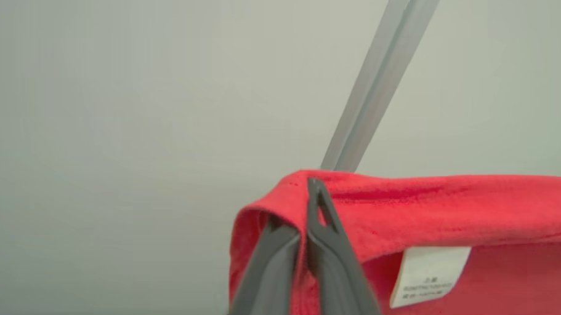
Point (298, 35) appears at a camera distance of 41.1 cm.
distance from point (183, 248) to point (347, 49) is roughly 43.7 cm
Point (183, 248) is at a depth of 55.1 cm.
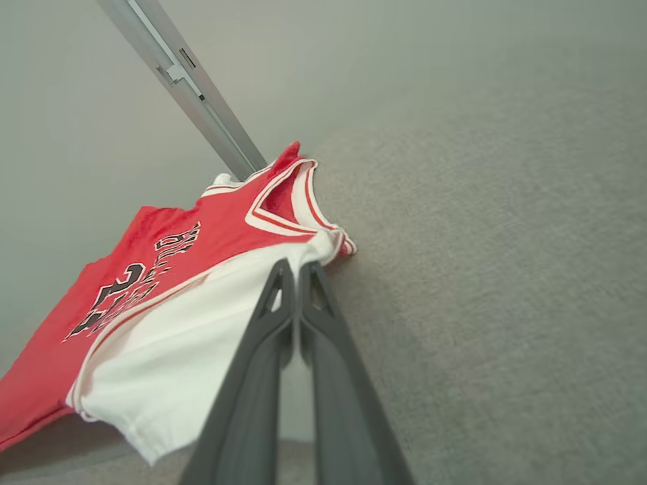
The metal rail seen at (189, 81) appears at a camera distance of 57.5 cm.
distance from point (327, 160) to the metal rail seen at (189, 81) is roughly 39.5 cm
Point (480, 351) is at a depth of 16.8 cm.
